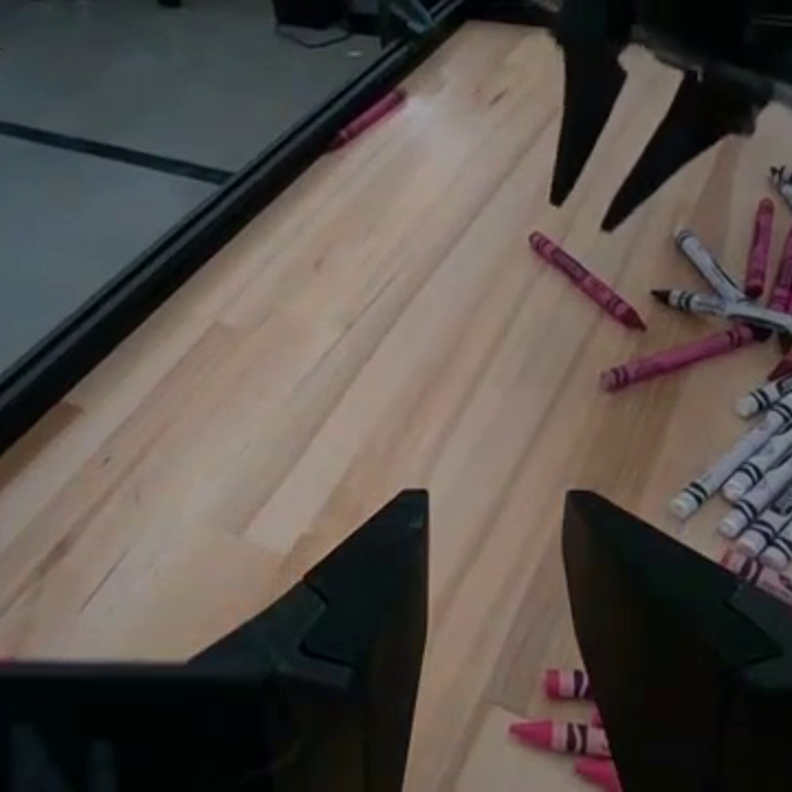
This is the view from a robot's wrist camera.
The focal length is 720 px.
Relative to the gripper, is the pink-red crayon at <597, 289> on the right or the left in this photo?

right

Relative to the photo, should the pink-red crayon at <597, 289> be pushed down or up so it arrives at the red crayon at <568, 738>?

down

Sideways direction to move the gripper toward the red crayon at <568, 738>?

right

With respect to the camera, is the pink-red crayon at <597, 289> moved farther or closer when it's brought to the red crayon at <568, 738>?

closer

